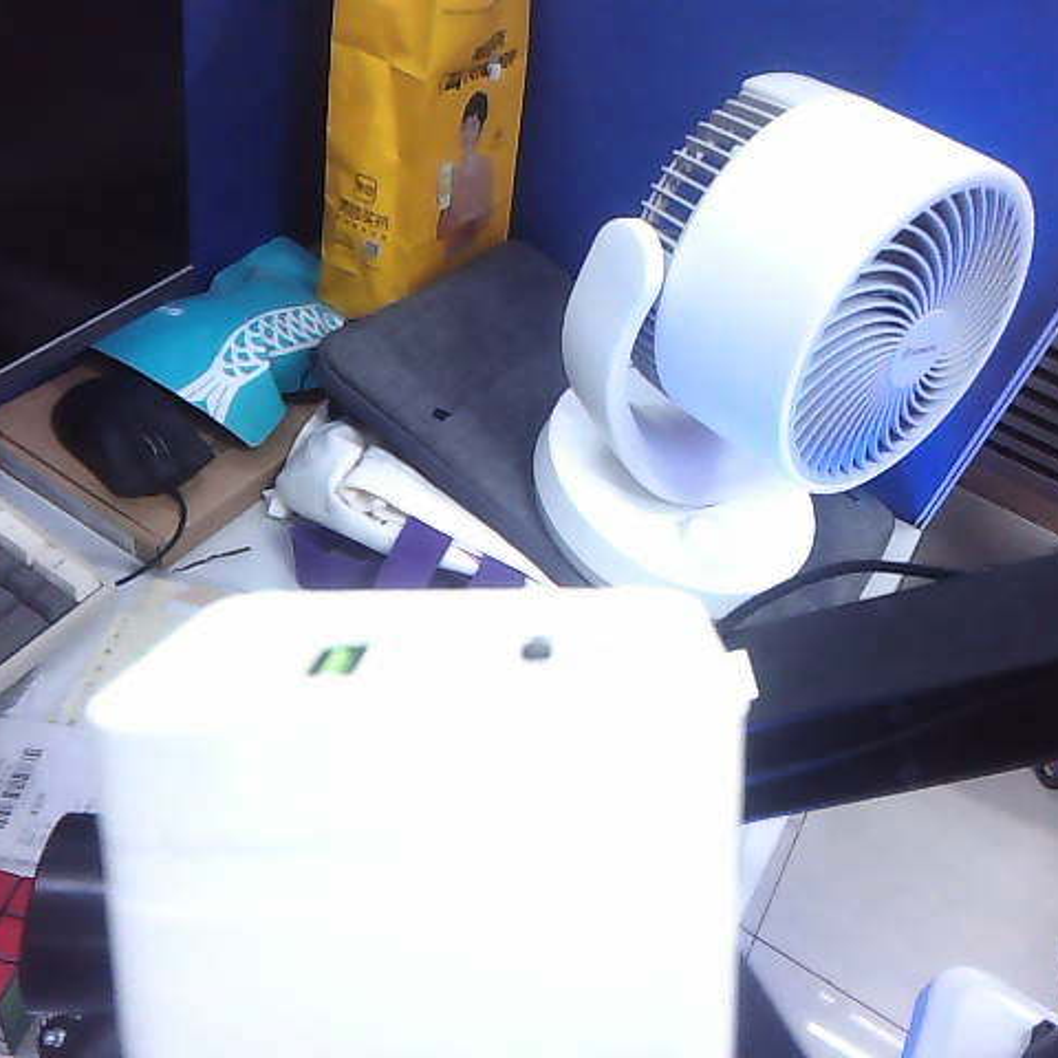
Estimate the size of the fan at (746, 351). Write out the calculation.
Physical span ≈ 32.2 cm
Opposite edges: (564, 550), (942, 138)
Apparent span = √((942 − 564)² + (550 − 138)²) = 559 px
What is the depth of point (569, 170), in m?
0.854
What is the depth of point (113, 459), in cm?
66.4
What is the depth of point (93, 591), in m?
0.607
